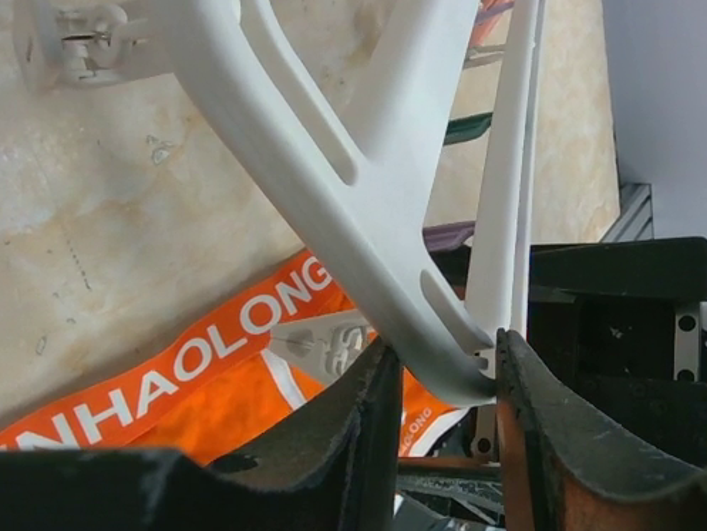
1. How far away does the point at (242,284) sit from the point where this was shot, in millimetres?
307 millimetres
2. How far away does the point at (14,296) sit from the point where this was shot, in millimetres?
239 millimetres
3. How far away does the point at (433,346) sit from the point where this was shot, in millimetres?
129 millimetres
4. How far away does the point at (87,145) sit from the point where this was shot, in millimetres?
248 millimetres
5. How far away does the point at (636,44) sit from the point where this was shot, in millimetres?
610 millimetres
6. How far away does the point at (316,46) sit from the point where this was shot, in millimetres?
317 millimetres
